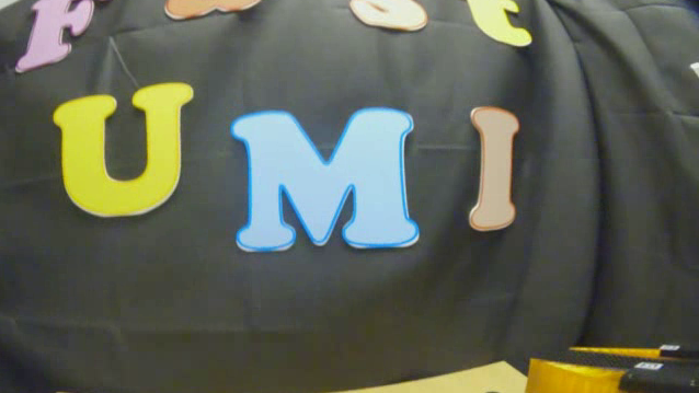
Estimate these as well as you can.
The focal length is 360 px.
Measured in 3D, the distance from the point at (137, 69) to the black cloth wall at (278, 299) is 75 centimeters.
The z-distance from the camera to the black cloth wall at (278, 299) is 72 centimeters.
Out of the point at (416, 92) and the point at (89, 220), closest to the camera is the point at (89, 220).
